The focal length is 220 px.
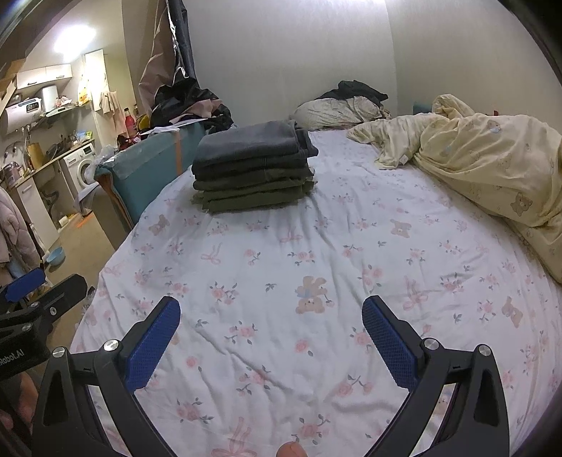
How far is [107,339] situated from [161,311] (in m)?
0.328

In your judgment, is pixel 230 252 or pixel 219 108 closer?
pixel 230 252

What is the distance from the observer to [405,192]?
0.557 meters

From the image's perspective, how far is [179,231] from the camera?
20.39 inches

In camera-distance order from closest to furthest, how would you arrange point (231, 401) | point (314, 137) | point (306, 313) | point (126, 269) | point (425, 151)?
point (231, 401) < point (306, 313) < point (126, 269) < point (425, 151) < point (314, 137)

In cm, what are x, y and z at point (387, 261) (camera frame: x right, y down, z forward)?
(19.6, 5.8, 36.9)

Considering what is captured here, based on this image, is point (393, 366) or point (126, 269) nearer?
point (393, 366)

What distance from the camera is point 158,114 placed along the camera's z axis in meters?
0.897

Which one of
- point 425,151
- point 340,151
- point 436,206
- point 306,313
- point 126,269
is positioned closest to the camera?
point 306,313

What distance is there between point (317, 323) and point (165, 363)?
234 millimetres

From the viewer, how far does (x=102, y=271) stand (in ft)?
1.256

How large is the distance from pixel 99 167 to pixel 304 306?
23.17 inches

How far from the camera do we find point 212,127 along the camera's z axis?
4.045 feet

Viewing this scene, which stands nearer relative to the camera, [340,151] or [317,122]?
[340,151]

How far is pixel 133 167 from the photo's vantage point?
0.524 m

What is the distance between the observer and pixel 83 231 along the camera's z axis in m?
1.616

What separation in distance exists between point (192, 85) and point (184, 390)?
48.49 inches

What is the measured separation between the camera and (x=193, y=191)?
67.2 cm

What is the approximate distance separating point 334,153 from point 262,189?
1.765 ft

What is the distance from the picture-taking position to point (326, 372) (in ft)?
0.758

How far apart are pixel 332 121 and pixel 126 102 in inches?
117.50

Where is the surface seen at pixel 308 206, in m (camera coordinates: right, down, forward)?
(0.070, -0.055, 0.551)

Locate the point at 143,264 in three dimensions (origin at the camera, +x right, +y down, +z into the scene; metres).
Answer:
(-0.308, 0.079, 0.426)
